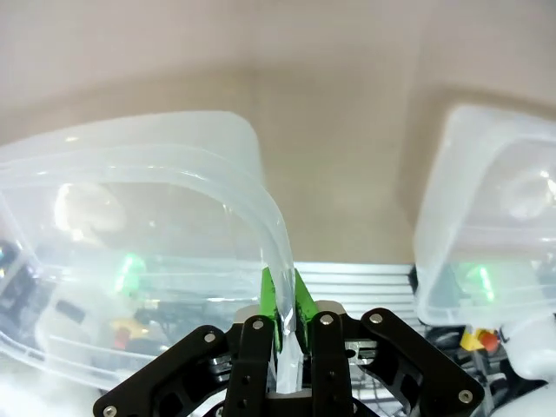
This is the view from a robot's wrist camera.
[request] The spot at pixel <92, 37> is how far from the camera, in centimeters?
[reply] About 21.1 centimeters.
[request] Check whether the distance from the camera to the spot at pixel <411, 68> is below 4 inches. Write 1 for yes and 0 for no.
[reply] 0
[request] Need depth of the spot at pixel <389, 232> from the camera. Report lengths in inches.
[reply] The camera is 12.8 inches from the spot at pixel <389, 232>.
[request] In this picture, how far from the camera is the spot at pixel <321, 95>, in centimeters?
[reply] Depth: 24.1 centimeters.
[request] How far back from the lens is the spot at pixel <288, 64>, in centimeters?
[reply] Estimated at 22.7 centimeters.
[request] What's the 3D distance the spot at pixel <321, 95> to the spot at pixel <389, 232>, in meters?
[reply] About 0.165 meters apart.
